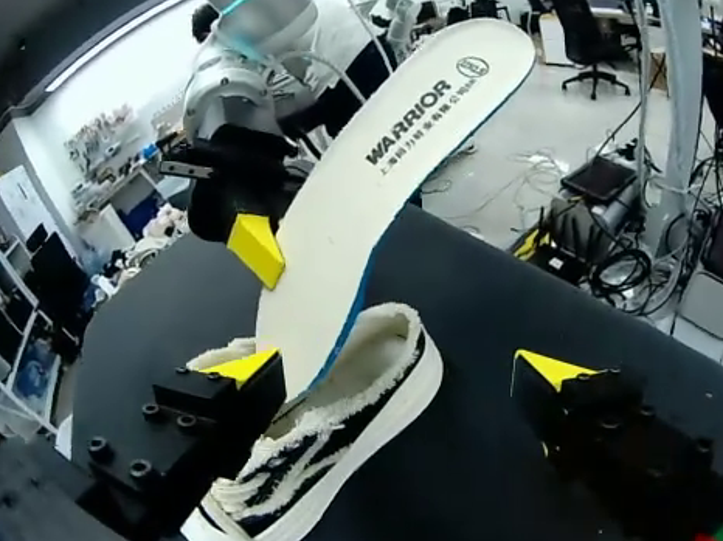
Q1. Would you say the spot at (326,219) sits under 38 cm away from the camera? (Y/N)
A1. Y

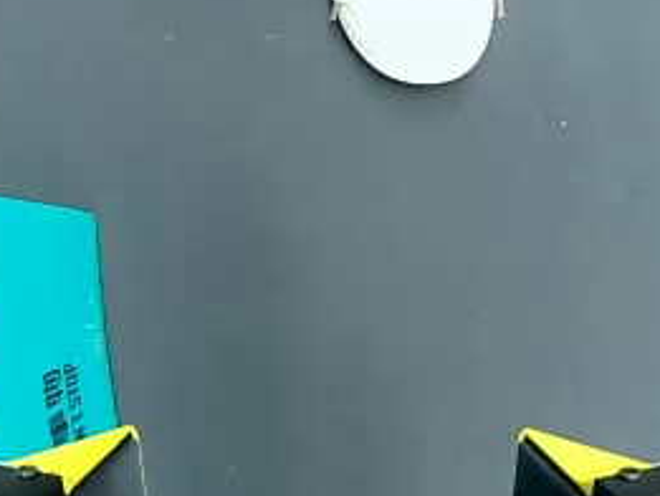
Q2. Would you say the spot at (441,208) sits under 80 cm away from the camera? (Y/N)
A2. Y

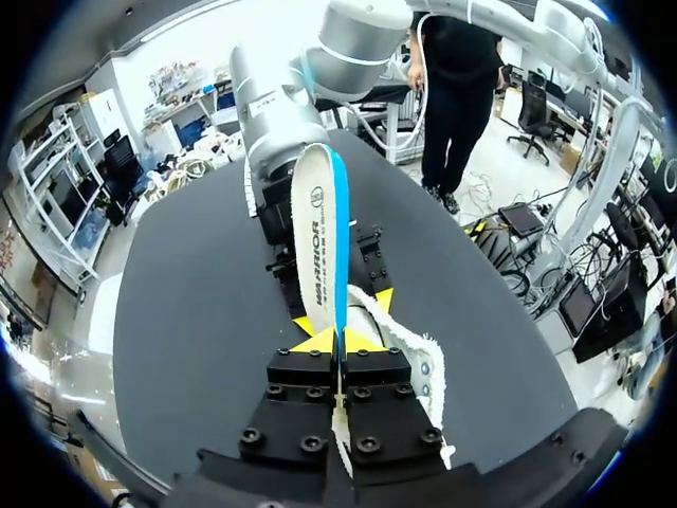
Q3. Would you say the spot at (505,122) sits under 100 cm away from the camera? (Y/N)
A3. N

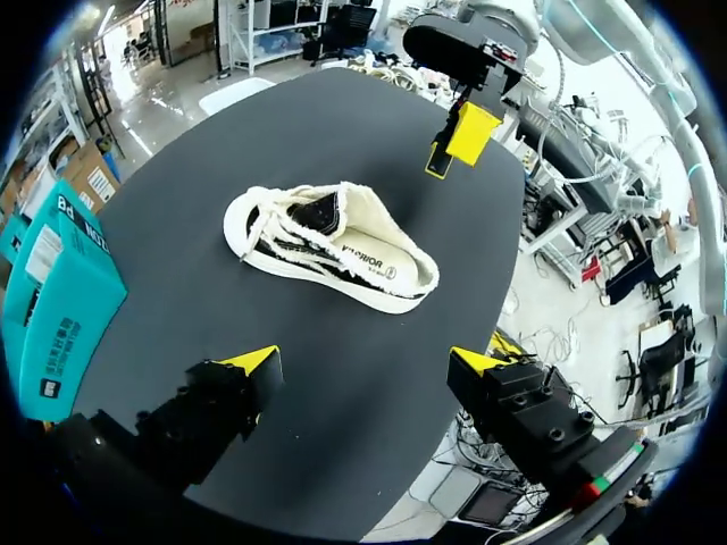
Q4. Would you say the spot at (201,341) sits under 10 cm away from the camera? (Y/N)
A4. N

